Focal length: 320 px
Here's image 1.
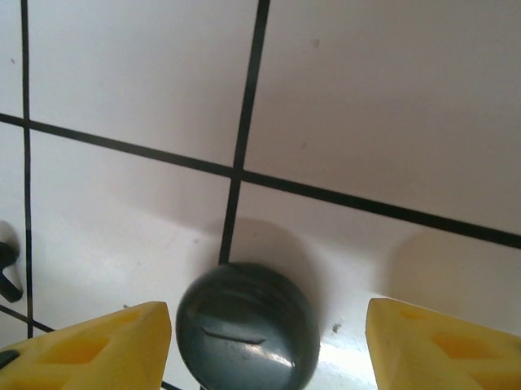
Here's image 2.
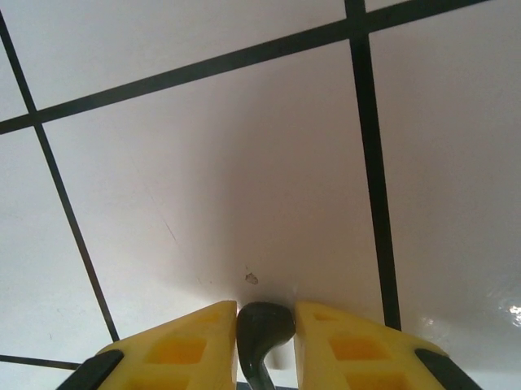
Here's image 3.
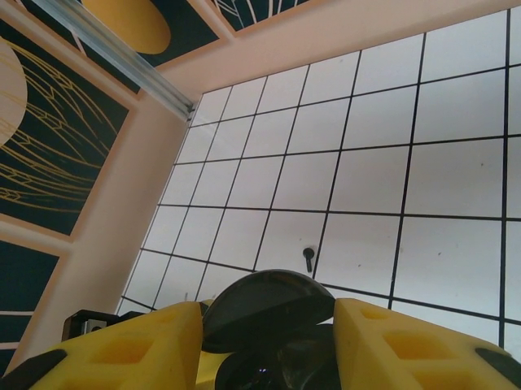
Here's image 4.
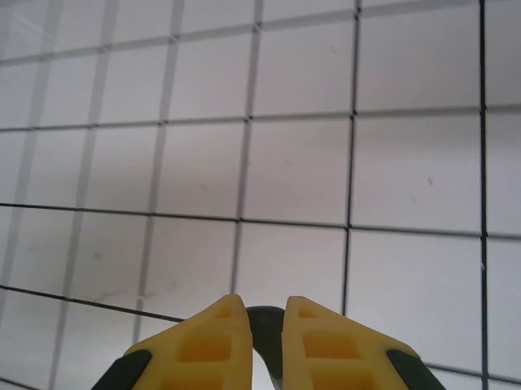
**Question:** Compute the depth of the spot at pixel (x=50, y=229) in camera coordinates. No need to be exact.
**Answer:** Close to 38 centimetres.

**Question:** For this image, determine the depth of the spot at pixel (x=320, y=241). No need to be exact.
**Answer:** Close to 28 centimetres.

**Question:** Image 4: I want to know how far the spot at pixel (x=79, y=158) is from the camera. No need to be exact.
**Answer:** Approximately 38 centimetres.

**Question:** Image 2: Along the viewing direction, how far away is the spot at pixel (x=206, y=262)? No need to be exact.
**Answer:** The camera is 10 centimetres from the spot at pixel (x=206, y=262).

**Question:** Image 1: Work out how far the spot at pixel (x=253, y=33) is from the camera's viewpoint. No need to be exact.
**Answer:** About 10 centimetres.

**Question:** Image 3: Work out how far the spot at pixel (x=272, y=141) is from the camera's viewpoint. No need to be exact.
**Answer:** 58 centimetres or so.

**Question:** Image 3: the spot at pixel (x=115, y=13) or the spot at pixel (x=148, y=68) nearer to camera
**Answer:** Closer: the spot at pixel (x=115, y=13)

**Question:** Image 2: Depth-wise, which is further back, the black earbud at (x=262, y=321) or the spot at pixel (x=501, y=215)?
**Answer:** the black earbud at (x=262, y=321)

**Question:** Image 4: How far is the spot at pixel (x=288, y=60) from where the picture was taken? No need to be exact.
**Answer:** About 31 centimetres from the camera.

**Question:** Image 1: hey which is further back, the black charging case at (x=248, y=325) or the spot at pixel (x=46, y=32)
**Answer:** The spot at pixel (x=46, y=32) is deeper.

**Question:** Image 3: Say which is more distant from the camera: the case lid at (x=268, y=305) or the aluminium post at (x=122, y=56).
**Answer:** The aluminium post, by depth.

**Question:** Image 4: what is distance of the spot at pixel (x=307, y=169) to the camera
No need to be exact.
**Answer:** Its depth is about 29 centimetres.

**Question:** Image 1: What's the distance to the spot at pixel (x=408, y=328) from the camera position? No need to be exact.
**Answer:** Roughly 7 centimetres.

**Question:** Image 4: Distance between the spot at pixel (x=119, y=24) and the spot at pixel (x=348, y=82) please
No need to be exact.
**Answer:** About 29 centimetres, straight-line.

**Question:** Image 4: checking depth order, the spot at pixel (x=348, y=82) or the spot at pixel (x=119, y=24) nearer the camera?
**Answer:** The spot at pixel (x=348, y=82) is in front.

